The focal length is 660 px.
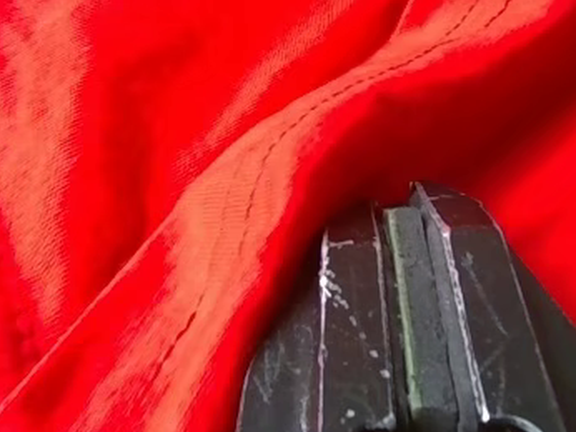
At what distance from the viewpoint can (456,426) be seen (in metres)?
0.058

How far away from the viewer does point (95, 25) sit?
0.110m

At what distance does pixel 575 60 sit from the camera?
0.109 metres

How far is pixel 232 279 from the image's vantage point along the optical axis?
0.072 meters

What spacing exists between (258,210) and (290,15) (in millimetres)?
55

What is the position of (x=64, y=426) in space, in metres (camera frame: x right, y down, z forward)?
(-0.025, 0.023, 0.076)

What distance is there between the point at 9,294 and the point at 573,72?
9.6cm

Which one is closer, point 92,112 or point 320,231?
point 320,231

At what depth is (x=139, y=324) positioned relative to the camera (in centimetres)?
7.8

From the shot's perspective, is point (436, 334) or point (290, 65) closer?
point (436, 334)

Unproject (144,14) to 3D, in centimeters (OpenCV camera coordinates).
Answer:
(-2.5, -3.5, 11.3)

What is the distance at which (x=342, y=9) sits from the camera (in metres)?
0.117

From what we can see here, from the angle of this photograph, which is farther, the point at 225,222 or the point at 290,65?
the point at 290,65

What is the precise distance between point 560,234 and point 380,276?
0.140 ft

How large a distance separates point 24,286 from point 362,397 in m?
0.054

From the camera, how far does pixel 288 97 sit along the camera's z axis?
10.5cm

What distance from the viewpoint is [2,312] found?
9.0 cm

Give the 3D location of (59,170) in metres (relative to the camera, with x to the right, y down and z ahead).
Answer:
(-0.033, -0.007, 0.097)

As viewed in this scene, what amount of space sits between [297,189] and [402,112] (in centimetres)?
2.2

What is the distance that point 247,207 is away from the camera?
7.7cm
